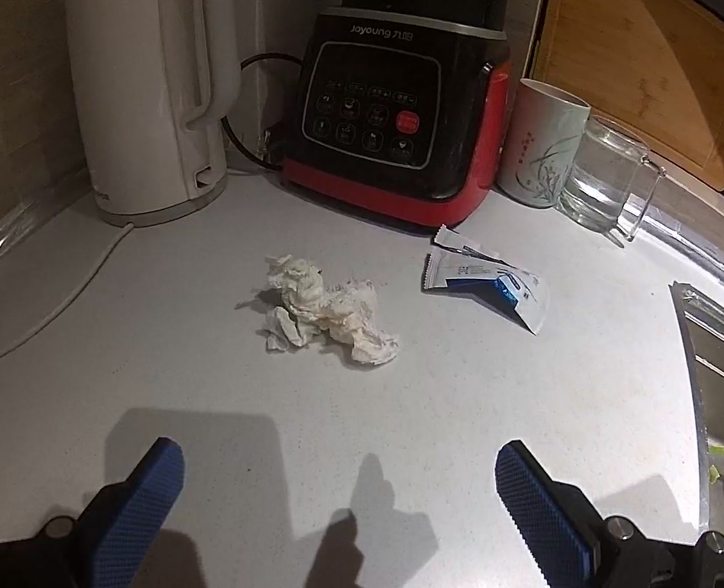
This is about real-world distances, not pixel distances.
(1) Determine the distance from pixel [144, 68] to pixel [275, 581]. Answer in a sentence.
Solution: Taking depth into account, pixel [144, 68] and pixel [275, 581] are 14.1 inches apart.
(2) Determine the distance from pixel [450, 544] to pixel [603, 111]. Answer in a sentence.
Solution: Taking depth into account, pixel [450, 544] and pixel [603, 111] are 24.2 inches apart.
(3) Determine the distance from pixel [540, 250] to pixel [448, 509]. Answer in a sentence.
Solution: Taking depth into account, pixel [540, 250] and pixel [448, 509] are 10.9 inches apart.
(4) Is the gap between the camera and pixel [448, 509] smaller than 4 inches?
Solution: no
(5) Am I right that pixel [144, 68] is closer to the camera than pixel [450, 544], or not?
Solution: no
